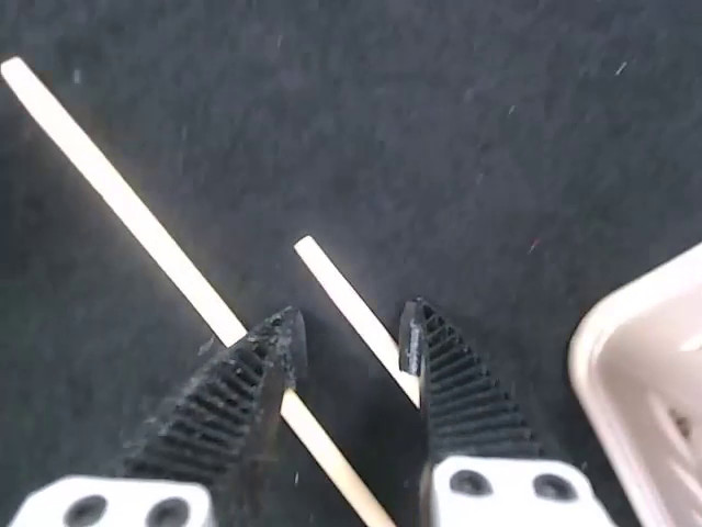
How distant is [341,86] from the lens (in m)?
0.12

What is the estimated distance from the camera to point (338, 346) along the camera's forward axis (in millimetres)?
130

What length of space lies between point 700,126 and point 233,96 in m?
0.12

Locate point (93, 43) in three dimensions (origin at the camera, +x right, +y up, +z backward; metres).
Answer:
(-0.057, 0.048, -0.113)

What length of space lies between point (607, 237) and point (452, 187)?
1.69 inches

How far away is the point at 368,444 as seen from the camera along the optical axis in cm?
13.6

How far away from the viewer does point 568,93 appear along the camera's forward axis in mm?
123

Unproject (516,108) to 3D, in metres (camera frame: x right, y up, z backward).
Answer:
(0.042, 0.036, -0.123)

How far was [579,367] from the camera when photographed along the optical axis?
0.13m

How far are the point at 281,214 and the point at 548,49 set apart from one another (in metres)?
0.08

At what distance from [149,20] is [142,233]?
4.8cm

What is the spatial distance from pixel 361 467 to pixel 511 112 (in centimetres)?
10.1

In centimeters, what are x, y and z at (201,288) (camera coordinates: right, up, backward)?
(-3.6, -0.8, -12.4)

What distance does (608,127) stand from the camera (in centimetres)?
12.5

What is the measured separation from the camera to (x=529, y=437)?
8.6 centimetres

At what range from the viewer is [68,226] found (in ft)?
0.39

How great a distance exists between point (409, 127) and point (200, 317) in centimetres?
7.0

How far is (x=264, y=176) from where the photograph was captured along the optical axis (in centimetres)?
12.2
